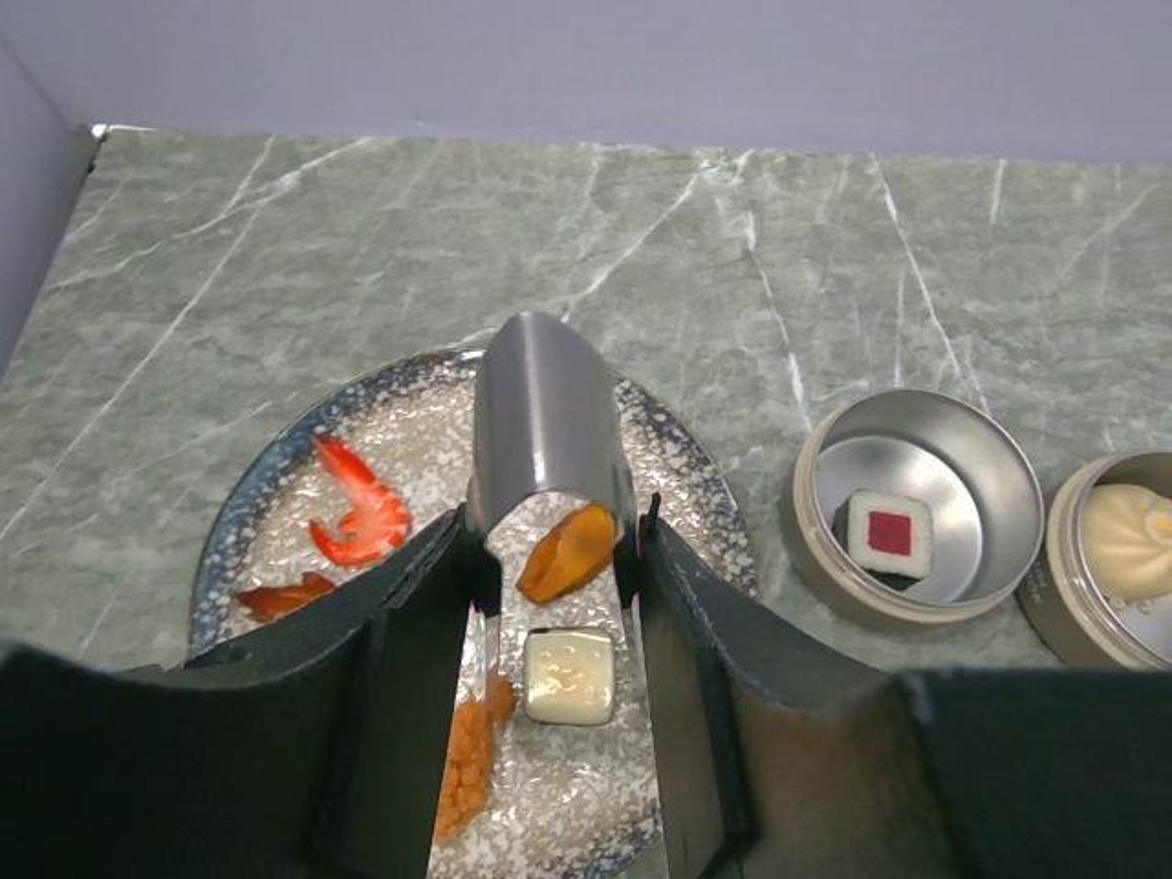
Question: Verify: width of the white cube at x=570, y=676 > 2 cm?
Answer: Yes

Question: The speckled plate at x=277, y=480 vs the white cube at x=570, y=676, which is nearer the lens?
Answer: white cube

Question: Which is further into the scene, the red shrimp at x=358, y=515 or the orange strip at x=467, y=771?
Answer: red shrimp

